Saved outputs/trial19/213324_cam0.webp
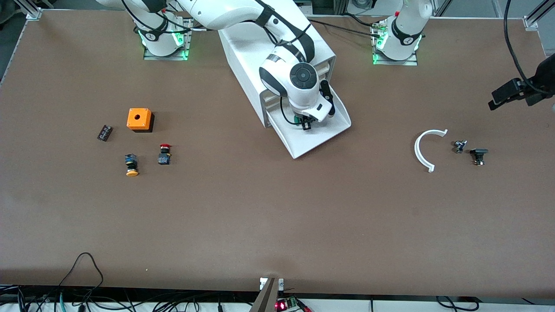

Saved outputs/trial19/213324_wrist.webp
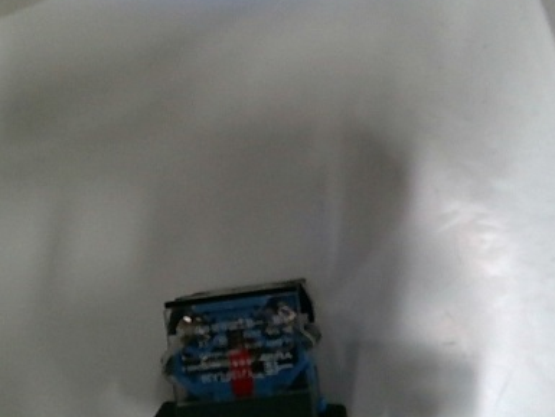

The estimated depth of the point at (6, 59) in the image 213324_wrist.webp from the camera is 16.6 centimeters.
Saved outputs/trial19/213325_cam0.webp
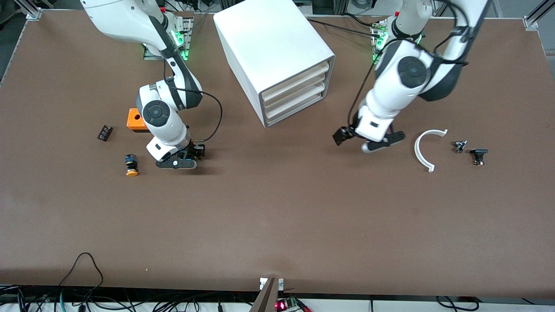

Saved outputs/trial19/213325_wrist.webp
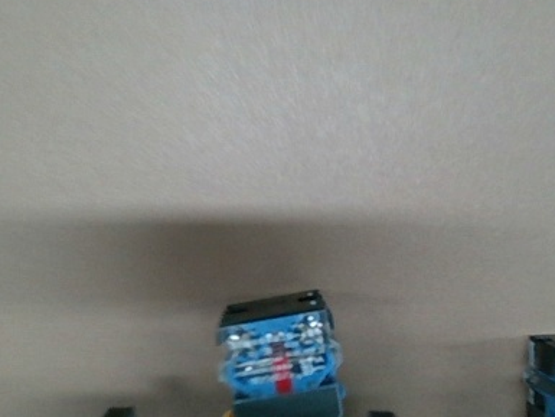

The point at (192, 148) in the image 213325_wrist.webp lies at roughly 18.5 centimeters from the camera.
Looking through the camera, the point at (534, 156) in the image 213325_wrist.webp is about 18.7 centimeters away.
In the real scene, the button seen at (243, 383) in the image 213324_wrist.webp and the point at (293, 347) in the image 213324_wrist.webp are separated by 1.4 centimeters, point to point.
